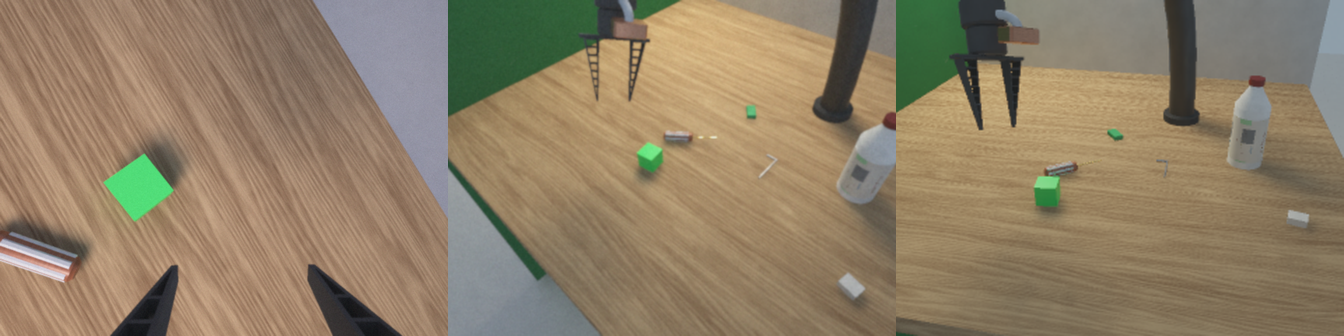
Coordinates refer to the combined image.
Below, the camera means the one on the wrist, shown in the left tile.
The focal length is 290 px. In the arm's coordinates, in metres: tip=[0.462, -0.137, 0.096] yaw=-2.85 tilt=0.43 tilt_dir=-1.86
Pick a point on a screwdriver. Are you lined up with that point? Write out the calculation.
Screwdriver: pixel (38, 257)
Going straight down, the gripper lands at: (194, 247)
Offset right in the image ≈ -0.122 m
Offset up in the image ≈ -0.002 m
Image right, in the arm's axes = (cos(yaw), sin(yaw)) = (cos(-2.85), sin(-2.85)) = (-0.958, -0.287)
Image up, in the arm's axes = (-sin(yaw), cos(yaw)) = (0.287, -0.958)
Move = offset right × image right + offset up × image up = -0.122 × (-0.958, -0.287) + (-0.002) × (0.287, -0.958) = (0.116, 0.037) m
Goal = tip + move = (0.462, -0.137) + (0.116, 0.037) = (0.578, -0.100) m
Distance to move = √(0.116² + 0.037²) = 0.122 m
Lined up (within 0.02 m)? 0.122 ≥ 0.02, so no
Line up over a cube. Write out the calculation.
Cube: pixel (138, 187)
Going straight down, the gripper lands at: (194, 247)
Offset right in the image ≈ -0.051 m
Offset up in the image ≈ 0.051 m
Image right, in the arm's axes = (cos(yaw), sin(yaw)) = (cos(-2.85), sin(-2.85)) = (-0.958, -0.287)
Image up, in the arm's axes = (-sin(yaw), cos(yaw)) = (0.287, -0.958)
Move = offset right × image right + offset up × image up = -0.051 × (-0.958, -0.287) + 0.051 × (0.287, -0.958) = (0.063, -0.034) m
Goal = tip + move = (0.462, -0.137) + (0.063, -0.034) = (0.525, -0.171) m
Distance to move = √(0.063² + (-0.034)²) = 0.072 m
Lined up before the move (within 0.02 m)? 0.072 ≥ 0.02, so no
